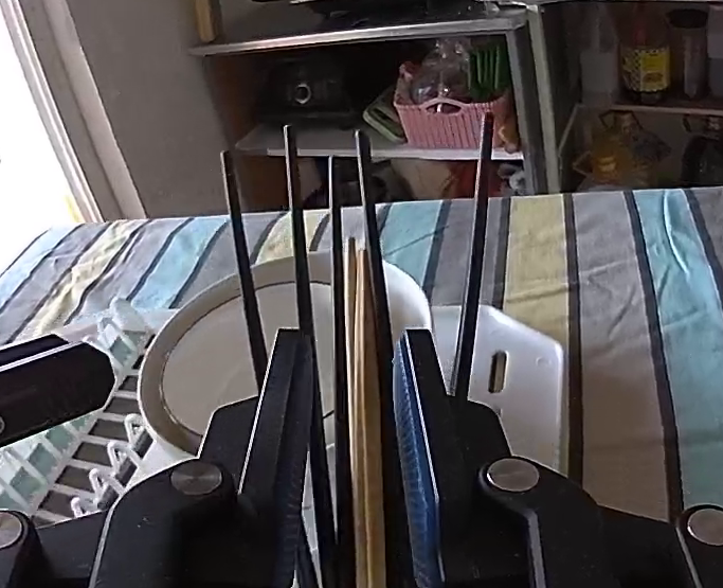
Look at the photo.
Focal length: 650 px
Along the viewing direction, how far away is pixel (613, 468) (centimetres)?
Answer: 31 cm
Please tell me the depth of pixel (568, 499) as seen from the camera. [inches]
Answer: 3 in
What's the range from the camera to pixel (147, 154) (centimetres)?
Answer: 129 cm
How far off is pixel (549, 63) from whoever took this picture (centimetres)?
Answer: 110 cm
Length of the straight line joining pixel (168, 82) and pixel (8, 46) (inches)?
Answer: 14 in
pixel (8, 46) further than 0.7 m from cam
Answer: yes
